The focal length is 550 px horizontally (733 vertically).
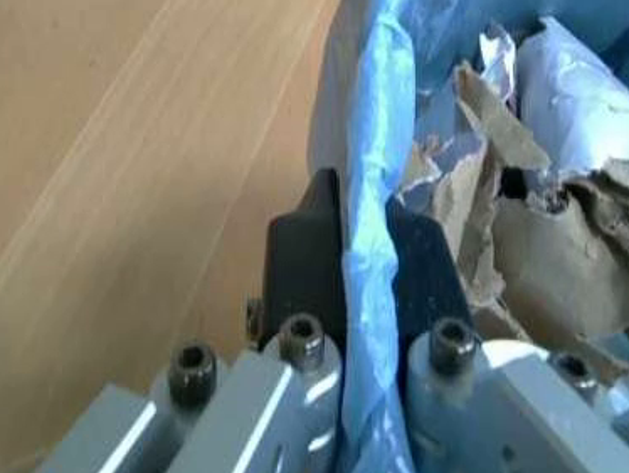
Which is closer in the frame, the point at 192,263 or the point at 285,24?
the point at 192,263

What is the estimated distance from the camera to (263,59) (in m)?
0.55

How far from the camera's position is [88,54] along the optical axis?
19.74 inches

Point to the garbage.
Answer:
(606,233)

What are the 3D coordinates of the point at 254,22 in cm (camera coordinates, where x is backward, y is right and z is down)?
(-56.8, -6.4, -17.0)

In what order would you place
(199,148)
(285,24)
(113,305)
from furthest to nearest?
(285,24), (199,148), (113,305)

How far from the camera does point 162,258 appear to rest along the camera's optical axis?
17.58 inches

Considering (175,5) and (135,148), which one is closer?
(135,148)

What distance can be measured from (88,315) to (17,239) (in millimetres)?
75

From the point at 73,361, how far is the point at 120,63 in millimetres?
220

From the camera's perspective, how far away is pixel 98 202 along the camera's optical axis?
1.479 feet

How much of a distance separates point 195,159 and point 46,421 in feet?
0.66

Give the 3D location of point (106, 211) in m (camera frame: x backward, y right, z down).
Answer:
(-0.450, -0.174, -0.016)

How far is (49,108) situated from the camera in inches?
18.53

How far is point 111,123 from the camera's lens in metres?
0.48

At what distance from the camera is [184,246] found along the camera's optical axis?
1.494 feet

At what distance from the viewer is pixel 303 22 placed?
58.5 centimetres
